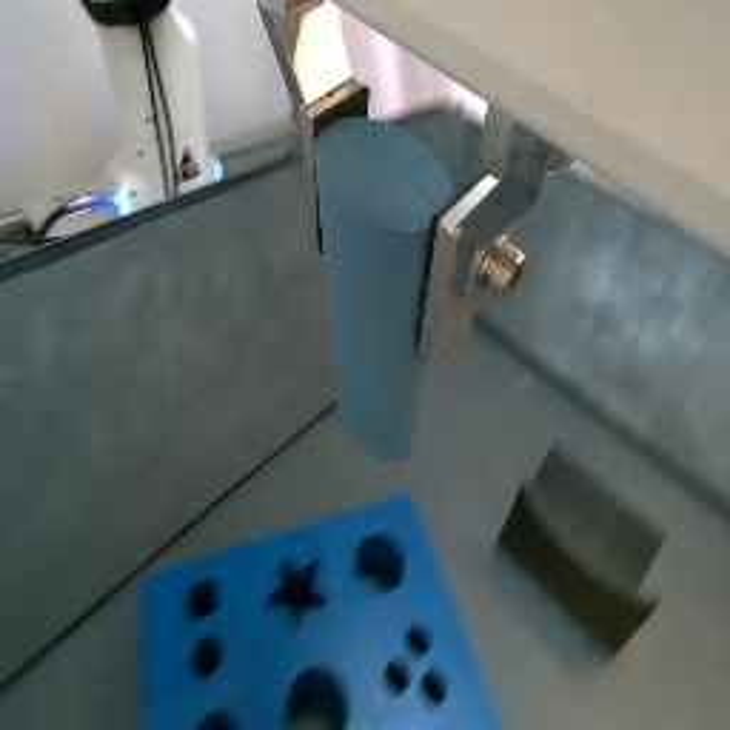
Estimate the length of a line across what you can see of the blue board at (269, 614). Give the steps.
Real size ≈ 23.3 cm
Edges: (144, 614), (454, 614)
Size in the image = 454 - 144 = 310 px
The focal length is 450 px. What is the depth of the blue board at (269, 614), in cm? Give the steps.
Depth = focal length · real size / size in the image = 450 · 23.3 / 310 = 33.8 cm
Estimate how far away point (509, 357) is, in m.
0.619
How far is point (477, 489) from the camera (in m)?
0.484
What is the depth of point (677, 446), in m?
0.522
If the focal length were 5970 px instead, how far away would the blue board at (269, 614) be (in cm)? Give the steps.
Depth = focal length · real size / size in the image = 5970 · 23.3 / 310 = 448.7 cm
